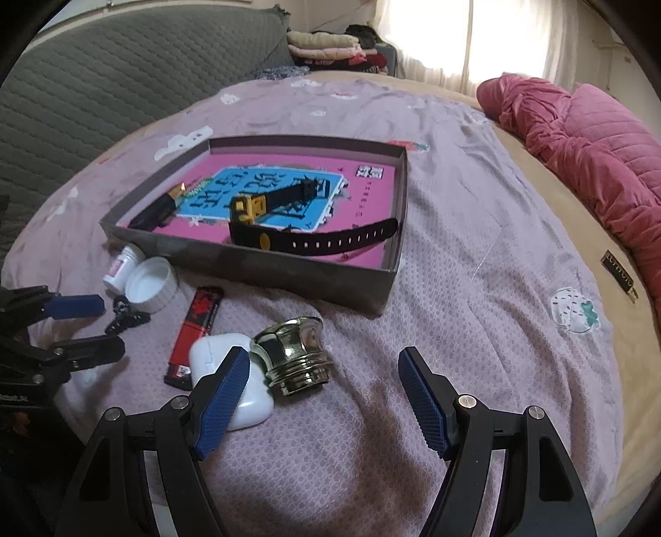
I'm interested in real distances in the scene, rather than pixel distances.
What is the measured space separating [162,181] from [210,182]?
75mm

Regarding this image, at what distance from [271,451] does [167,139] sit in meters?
0.61

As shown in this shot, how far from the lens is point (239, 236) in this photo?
0.16m

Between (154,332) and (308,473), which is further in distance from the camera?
(154,332)

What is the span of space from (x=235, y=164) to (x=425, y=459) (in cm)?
37.5

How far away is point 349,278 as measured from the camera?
0.15m

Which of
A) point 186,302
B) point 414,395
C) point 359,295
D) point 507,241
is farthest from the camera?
point 507,241

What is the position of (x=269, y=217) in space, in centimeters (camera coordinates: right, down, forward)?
(-5.1, -5.9, 22.1)

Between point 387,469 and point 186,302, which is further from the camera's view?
point 186,302

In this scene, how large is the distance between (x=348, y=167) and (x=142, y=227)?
0.798ft

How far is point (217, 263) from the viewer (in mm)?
172

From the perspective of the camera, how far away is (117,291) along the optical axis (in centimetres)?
17.1

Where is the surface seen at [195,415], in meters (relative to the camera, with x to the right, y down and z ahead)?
(-0.041, 0.042, 0.065)

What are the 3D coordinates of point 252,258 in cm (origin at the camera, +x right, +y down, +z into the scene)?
(-4.6, -1.6, 15.6)

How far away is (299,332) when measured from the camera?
126mm

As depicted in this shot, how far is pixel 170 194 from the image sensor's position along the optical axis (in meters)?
0.23

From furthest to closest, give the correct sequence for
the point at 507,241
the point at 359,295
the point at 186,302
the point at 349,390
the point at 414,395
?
1. the point at 507,241
2. the point at 186,302
3. the point at 359,295
4. the point at 349,390
5. the point at 414,395

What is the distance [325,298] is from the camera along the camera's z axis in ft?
0.55

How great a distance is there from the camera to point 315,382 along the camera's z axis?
0.12 m

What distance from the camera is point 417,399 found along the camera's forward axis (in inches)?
3.41

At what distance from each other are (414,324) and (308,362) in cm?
7.5

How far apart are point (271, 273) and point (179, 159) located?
0.27 m
